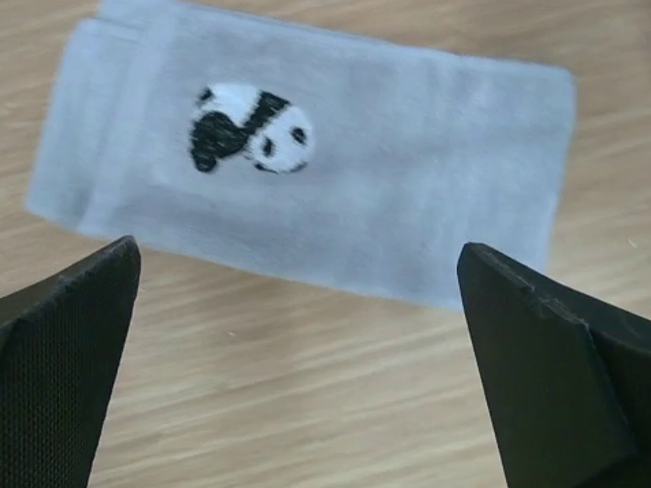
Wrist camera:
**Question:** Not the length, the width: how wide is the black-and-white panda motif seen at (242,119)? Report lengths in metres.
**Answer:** A gripper closing on the black-and-white panda motif seen at (242,119) needs an opening of about 0.041 metres.

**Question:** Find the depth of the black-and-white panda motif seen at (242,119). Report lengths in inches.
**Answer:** The range from the camera to the black-and-white panda motif seen at (242,119) is 11.5 inches.

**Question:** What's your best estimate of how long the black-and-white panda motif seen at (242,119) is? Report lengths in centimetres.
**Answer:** The object referred to as the black-and-white panda motif seen at (242,119) is roughly 6.5 centimetres long.

